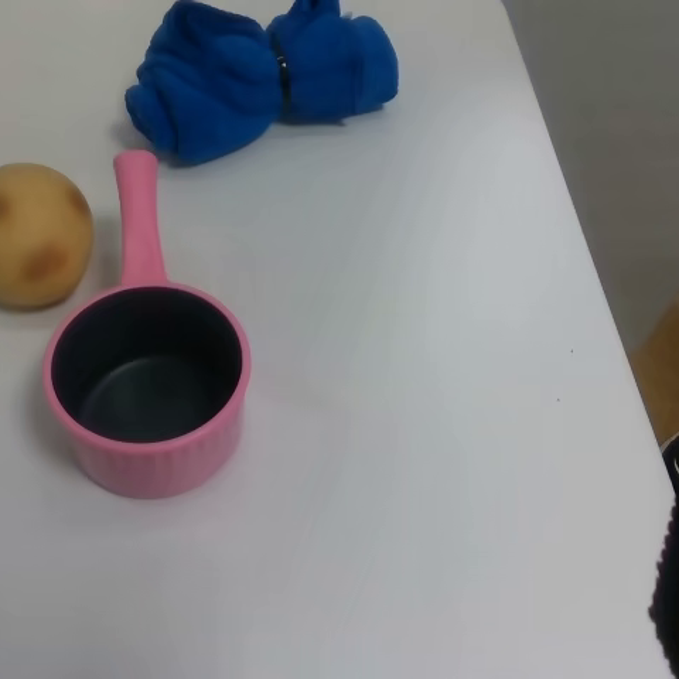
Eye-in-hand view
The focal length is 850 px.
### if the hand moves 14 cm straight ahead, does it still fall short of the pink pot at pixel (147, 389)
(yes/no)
Yes.

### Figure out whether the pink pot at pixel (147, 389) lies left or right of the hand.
left

